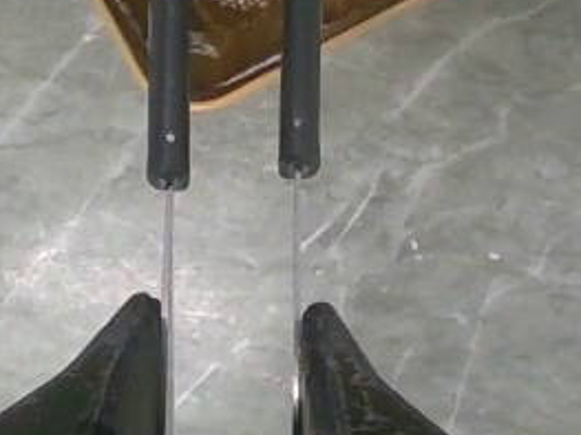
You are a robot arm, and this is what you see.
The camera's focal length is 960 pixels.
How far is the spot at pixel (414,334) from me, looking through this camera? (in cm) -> approx. 32.8 centimeters
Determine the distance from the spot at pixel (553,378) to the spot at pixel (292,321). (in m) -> approx. 0.092 meters
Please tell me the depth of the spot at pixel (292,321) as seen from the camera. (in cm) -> approx. 33.0 centimeters
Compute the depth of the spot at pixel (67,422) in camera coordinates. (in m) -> approx. 0.092 meters
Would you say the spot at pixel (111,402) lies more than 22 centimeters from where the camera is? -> no
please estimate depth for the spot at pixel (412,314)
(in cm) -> approx. 32.7 centimeters
